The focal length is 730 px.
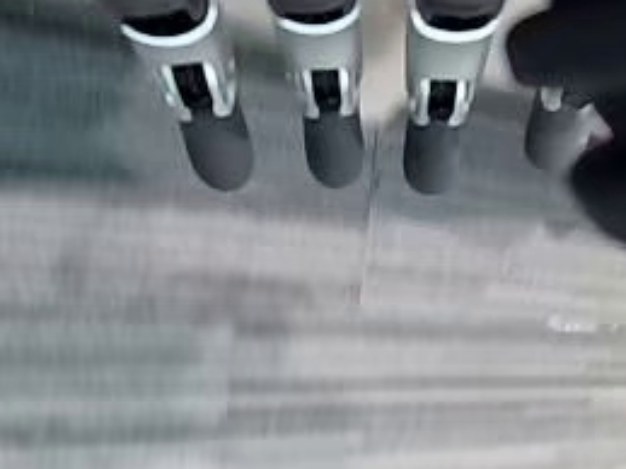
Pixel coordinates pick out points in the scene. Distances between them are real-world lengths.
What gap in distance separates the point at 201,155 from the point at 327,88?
34 millimetres

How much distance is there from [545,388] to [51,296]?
0.48 metres

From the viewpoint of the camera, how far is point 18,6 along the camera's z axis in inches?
20.06

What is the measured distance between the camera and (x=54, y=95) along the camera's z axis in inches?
20.60

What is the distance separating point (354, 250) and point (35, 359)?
0.26 meters

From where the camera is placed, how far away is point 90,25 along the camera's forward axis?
1.736 feet

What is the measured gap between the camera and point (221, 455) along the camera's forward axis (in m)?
0.59

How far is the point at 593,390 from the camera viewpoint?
769 mm

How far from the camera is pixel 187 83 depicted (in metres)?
0.16

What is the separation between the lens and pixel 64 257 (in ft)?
1.75

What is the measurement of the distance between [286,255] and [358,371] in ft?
0.42

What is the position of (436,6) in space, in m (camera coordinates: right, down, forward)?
(0.023, -0.043, 0.136)

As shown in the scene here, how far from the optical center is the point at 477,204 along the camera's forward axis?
686 mm

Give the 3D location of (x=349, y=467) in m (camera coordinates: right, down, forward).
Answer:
(0.033, 0.206, 0.646)

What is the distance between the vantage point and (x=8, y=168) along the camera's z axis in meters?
0.52

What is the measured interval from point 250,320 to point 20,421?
0.18 meters

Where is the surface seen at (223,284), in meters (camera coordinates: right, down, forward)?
(-0.070, 0.039, 0.585)
